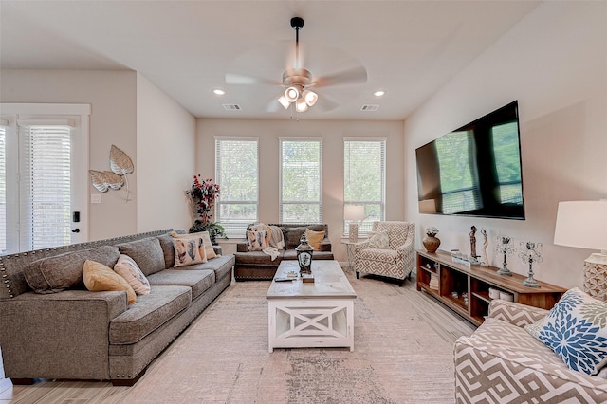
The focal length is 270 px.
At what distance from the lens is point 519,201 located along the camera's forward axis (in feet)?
7.53

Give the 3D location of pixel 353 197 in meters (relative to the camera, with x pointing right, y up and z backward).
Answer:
(1.01, 0.09, -5.46)

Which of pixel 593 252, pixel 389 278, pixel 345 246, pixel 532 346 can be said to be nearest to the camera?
pixel 532 346

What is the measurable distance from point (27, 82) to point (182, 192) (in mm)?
2344

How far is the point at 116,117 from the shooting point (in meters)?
3.39

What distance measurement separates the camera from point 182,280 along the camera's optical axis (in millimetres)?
2816

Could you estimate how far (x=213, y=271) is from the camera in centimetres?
329

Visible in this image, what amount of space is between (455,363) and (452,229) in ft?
9.16

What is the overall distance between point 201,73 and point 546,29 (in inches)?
141

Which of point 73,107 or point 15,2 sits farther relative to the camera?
point 73,107

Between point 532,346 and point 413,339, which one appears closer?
point 532,346

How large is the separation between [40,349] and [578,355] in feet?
10.2

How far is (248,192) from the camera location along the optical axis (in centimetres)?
541

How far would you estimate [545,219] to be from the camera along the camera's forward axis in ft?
7.55

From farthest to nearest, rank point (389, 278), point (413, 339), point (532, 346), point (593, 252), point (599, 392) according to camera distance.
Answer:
point (389, 278) > point (413, 339) > point (593, 252) > point (532, 346) > point (599, 392)

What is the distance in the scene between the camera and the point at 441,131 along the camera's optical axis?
3943mm

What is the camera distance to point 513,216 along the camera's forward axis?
2.37m

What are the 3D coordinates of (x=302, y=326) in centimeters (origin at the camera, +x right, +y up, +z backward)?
(-1, -106, -229)

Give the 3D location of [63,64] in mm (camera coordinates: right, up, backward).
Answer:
(-2922, 1677, -3256)

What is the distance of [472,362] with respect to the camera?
1.23 metres

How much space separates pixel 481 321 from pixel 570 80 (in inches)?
85.2

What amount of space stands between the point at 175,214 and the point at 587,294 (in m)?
4.80

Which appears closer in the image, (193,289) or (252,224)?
(193,289)
